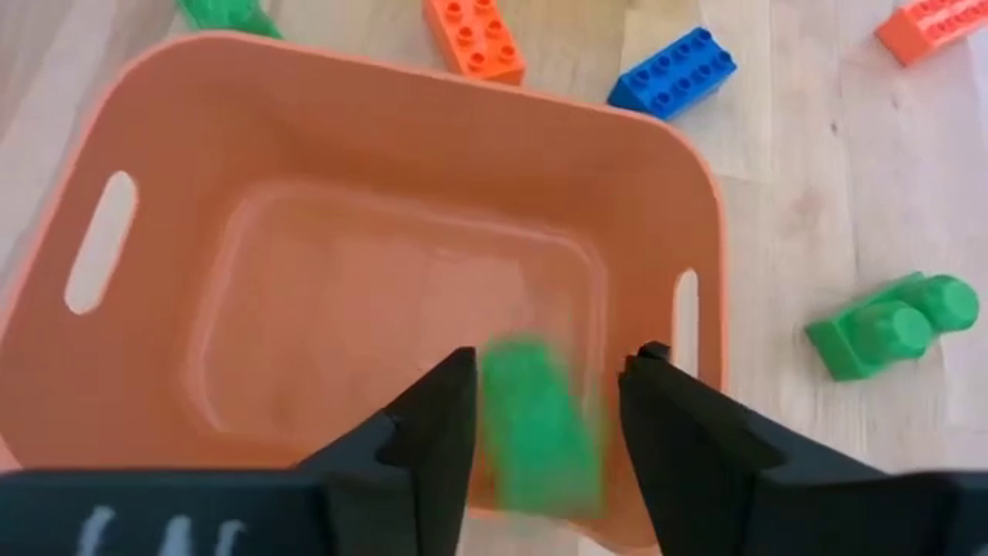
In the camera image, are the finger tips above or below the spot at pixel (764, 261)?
Below.
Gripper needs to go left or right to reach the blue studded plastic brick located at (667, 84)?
Right.
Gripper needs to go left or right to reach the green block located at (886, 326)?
Right.
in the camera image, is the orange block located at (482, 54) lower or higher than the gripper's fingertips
Higher.
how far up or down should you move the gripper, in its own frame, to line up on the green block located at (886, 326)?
Down 3.9 centimetres.
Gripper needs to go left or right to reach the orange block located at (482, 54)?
Left.
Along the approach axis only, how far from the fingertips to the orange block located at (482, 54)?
17.3 centimetres.
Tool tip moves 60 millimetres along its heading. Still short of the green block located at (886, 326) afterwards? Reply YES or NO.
YES.
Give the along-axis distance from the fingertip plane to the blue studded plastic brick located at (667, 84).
18.1 centimetres.
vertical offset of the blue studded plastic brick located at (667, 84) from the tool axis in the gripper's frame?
Up 6.0 centimetres.
